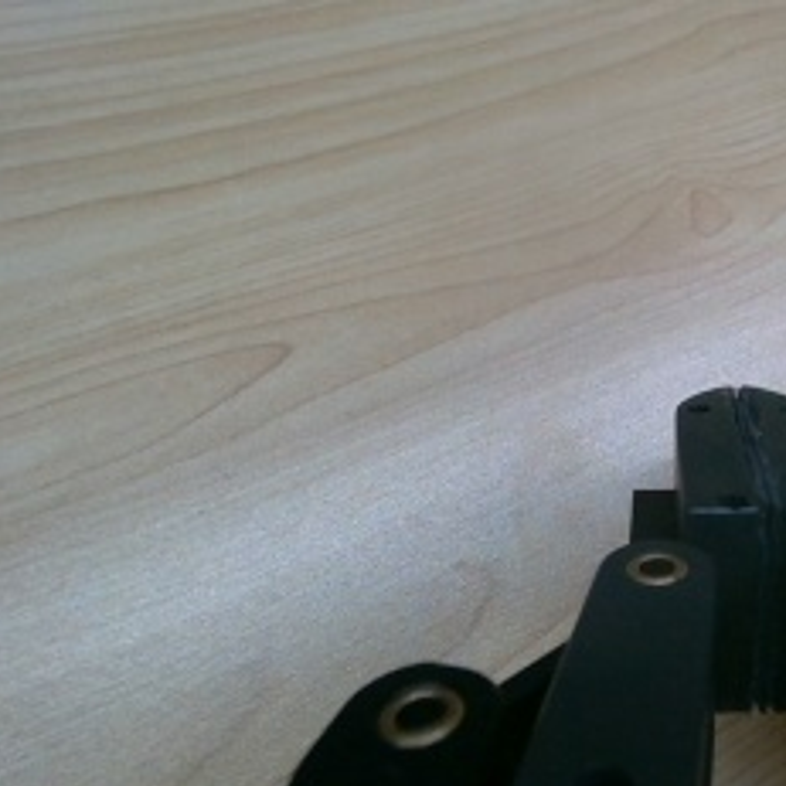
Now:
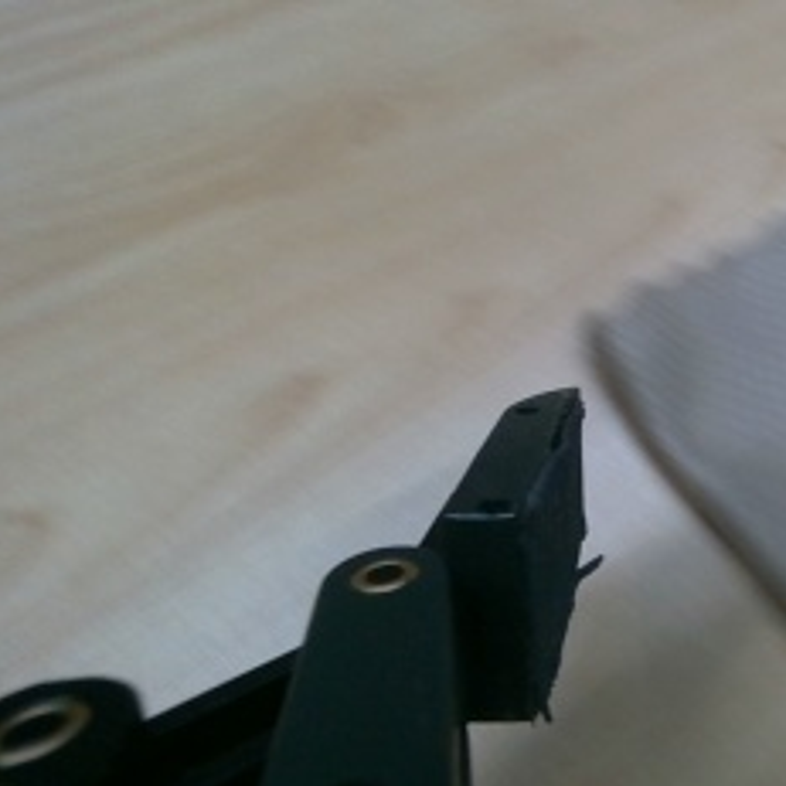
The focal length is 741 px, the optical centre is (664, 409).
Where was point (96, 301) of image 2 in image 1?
[499, 365]
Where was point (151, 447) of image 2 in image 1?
[574, 513]
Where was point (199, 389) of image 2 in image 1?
[605, 462]
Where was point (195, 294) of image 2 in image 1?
[585, 368]
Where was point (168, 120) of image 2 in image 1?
[528, 188]
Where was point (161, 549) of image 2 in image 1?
hidden
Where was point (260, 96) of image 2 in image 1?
[606, 174]
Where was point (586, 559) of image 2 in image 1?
out of view
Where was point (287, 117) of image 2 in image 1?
[633, 198]
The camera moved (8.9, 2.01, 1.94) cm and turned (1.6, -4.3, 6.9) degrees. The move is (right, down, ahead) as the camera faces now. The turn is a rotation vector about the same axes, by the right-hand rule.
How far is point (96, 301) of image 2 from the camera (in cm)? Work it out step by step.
In image 1: (499, 365)
Lens distortion: small
With the camera's turn undone = (499, 365) rotated by (-1.6, 4.3, -6.9) degrees = (554, 403)
Shift in x = 554 - 96 = 458 px
Pixels from centre = 554 - 664 = -110 px
Depth = (focal length * move right - pixels from centre * move ahead) / shift = (741 * 8.9 - (-110) * 1.94) / 458 = (6594.9 - (-213.4)) / 458 = 6808.3 / 458 = 14.9 cm
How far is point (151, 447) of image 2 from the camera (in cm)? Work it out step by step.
In image 1: (574, 513)
Lens distortion: small
With the camera's turn undone = (574, 513) rotated by (-1.6, 4.3, -6.9) degrees = (644, 540)
Shift in x = 644 - 151 = 493 px
Pixels from centre = 644 - 664 = -20 px
Depth = (focal length * move right - pixels from centre * move ahead) / shift = (741 * 8.9 - (-20) * 1.94) / 493 = (6594.9 - (-38.8)) / 493 = 6633.7 / 493 = 13.5 cm
